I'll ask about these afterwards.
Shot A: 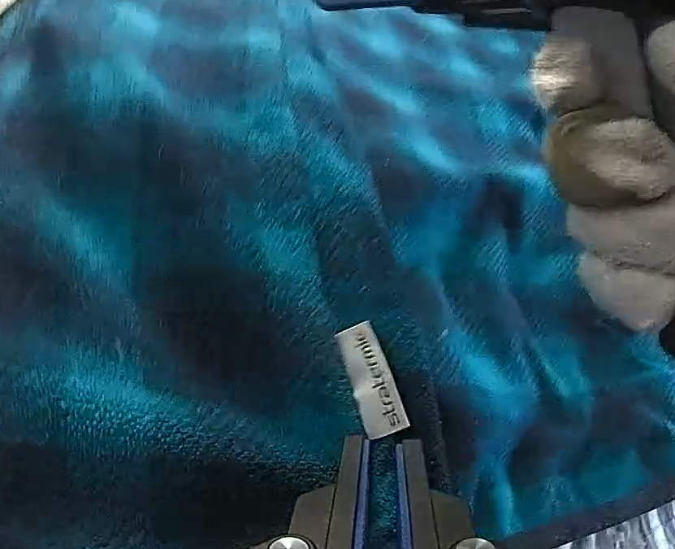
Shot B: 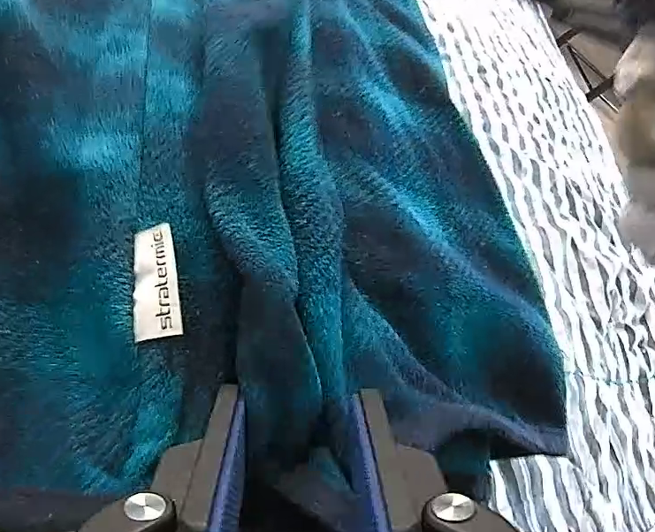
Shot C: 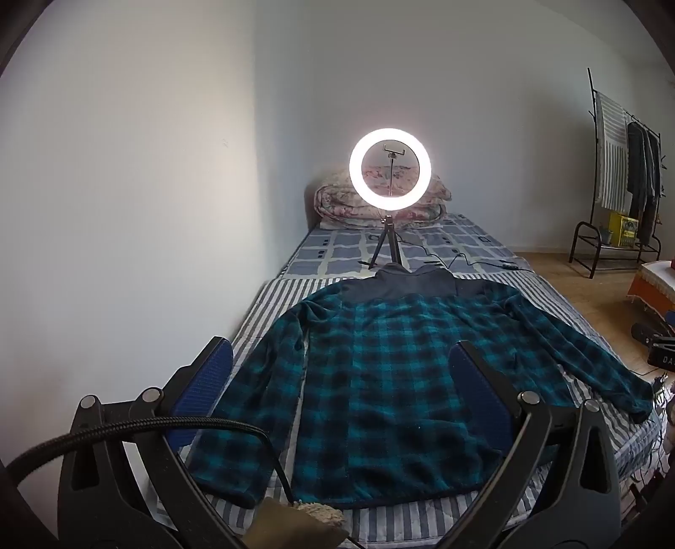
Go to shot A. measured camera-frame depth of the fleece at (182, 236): 13.9 centimeters
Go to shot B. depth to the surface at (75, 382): 11.4 centimeters
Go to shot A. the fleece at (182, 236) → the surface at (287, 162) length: 4.9 centimeters
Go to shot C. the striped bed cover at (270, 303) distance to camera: 72.9 centimeters
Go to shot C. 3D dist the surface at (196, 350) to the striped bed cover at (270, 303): 29.2 centimeters
